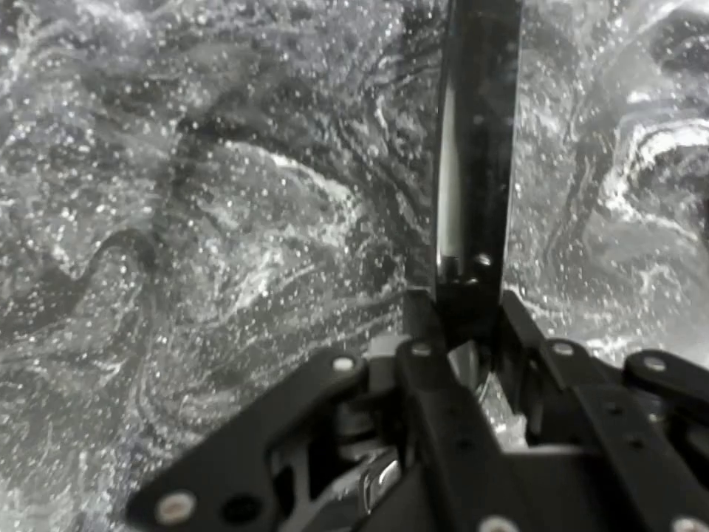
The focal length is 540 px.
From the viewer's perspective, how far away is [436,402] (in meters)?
0.100

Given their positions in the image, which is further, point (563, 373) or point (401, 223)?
point (401, 223)

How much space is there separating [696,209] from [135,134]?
22.2 cm

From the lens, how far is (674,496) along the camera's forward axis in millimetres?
74

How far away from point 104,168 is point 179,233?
37 millimetres

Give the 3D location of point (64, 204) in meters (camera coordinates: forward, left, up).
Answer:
(0.213, 0.113, 0.024)

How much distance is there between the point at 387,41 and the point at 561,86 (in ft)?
0.212

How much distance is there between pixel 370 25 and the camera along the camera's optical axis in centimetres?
18.3

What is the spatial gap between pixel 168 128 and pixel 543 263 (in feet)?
0.524

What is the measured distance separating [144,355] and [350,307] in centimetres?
9.9

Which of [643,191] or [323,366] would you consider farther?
[643,191]

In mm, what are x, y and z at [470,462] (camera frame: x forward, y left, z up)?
(83, -18, -30)

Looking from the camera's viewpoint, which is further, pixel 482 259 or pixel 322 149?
pixel 322 149

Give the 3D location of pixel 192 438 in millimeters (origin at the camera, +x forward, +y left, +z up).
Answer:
(279, 83, -88)

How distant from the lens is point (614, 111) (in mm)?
199

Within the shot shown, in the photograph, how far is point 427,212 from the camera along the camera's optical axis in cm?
21.7

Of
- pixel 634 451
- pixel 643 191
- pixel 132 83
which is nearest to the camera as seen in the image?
pixel 634 451

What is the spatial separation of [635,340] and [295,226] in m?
0.167

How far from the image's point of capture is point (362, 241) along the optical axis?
0.735ft

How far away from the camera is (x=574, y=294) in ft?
0.785

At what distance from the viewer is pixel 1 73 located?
0.189 meters

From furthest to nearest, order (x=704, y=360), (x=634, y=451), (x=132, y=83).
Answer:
1. (x=704, y=360)
2. (x=132, y=83)
3. (x=634, y=451)

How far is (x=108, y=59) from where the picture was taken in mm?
187
